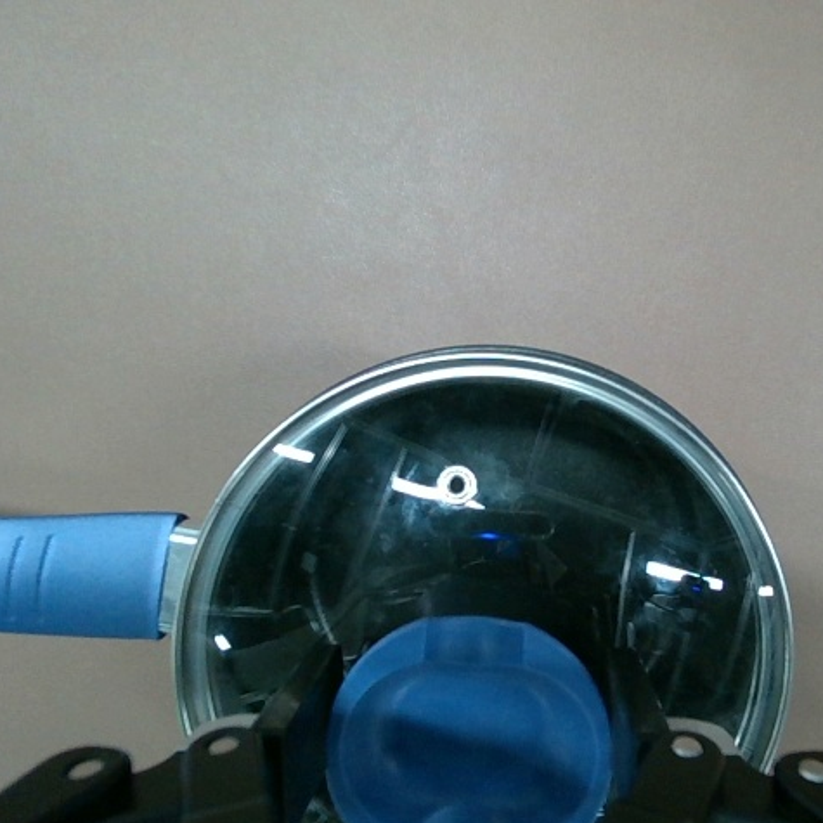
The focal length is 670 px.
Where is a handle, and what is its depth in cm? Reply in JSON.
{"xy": [84, 572], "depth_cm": 19.1}
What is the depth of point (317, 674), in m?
0.143
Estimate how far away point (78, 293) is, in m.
0.268
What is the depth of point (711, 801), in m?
0.100
